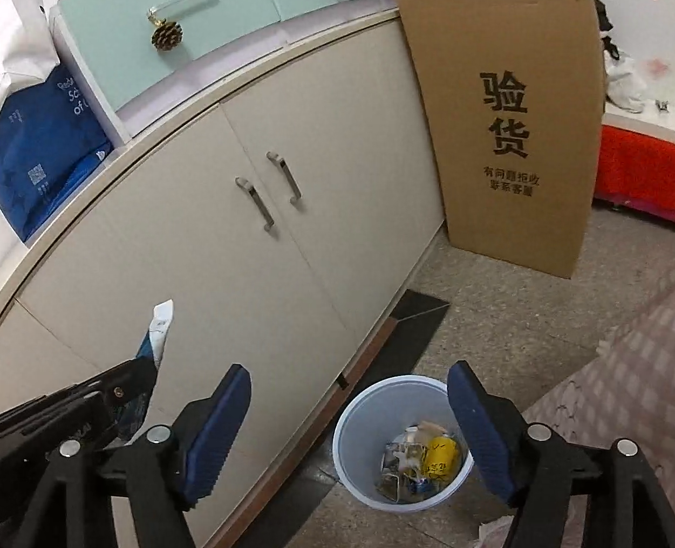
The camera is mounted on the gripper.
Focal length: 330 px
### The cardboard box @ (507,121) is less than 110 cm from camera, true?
yes

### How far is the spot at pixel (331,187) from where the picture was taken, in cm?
63.0 cm, roughly.

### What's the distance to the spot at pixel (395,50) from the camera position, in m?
0.647 m, roughly.

